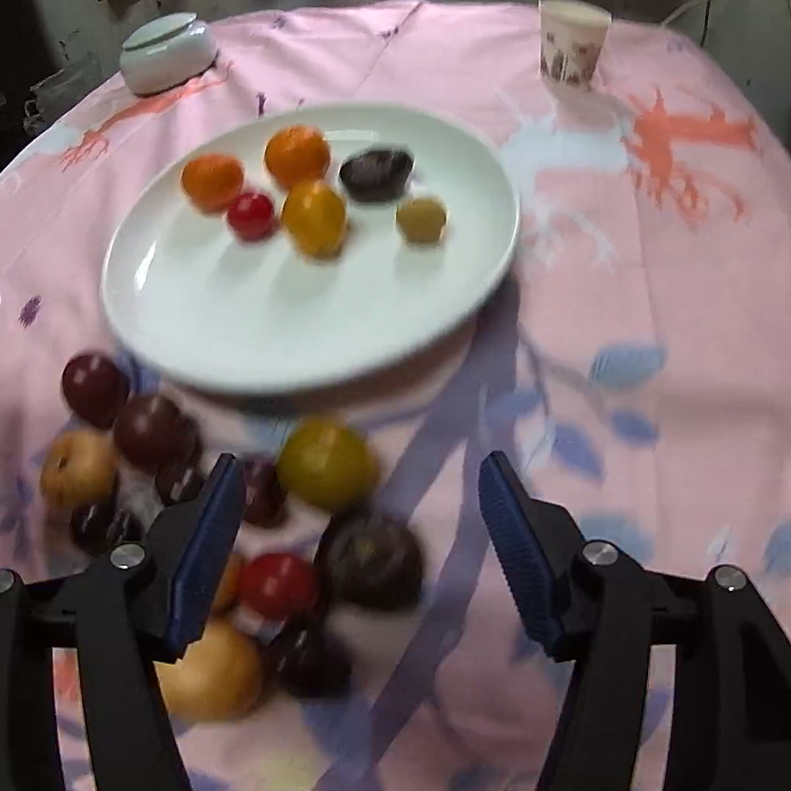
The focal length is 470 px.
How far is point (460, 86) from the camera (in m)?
0.41
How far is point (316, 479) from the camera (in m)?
0.17
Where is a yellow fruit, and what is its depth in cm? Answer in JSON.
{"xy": [327, 465], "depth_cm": 17.4}
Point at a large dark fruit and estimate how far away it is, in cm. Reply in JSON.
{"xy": [370, 561], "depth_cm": 16.1}
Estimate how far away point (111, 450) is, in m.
0.21
